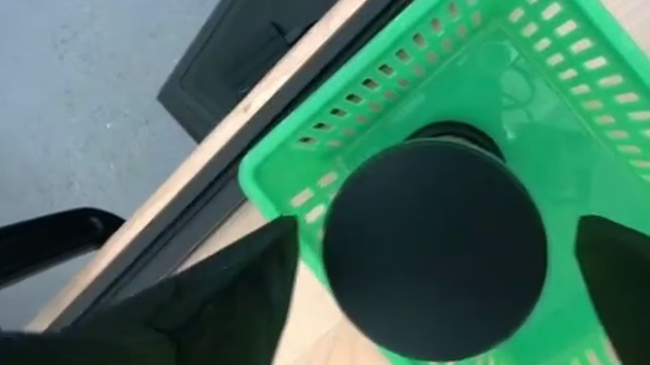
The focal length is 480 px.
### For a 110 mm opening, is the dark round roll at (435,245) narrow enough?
Yes.

